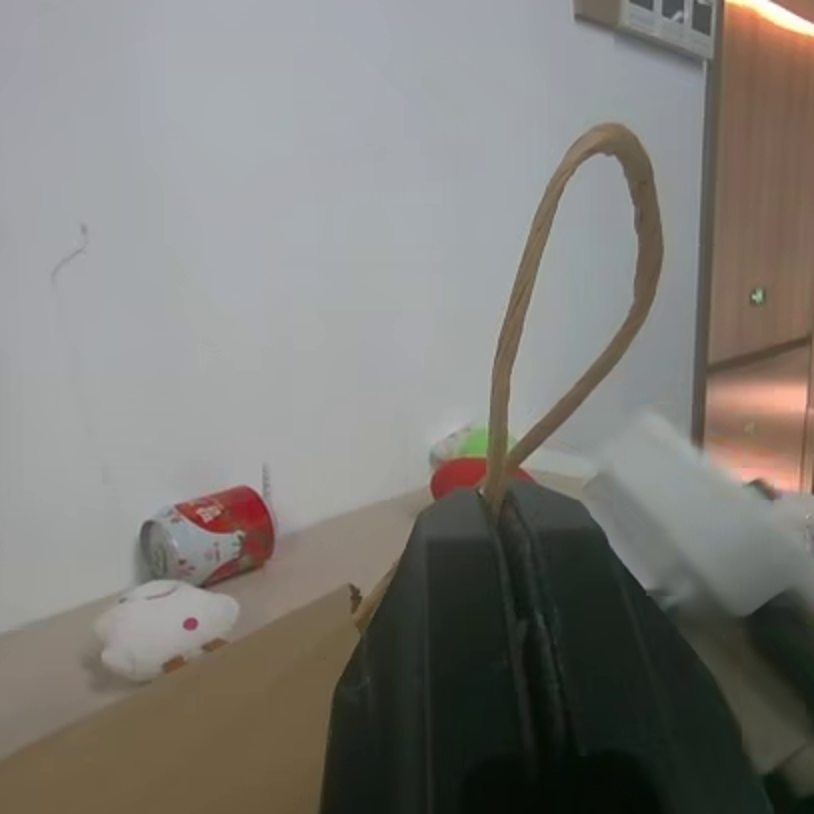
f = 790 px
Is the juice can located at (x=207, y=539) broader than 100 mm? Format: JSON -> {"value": false}
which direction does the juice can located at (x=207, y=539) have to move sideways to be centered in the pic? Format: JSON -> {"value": "right"}
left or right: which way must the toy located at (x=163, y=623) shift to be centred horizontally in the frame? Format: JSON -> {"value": "right"}
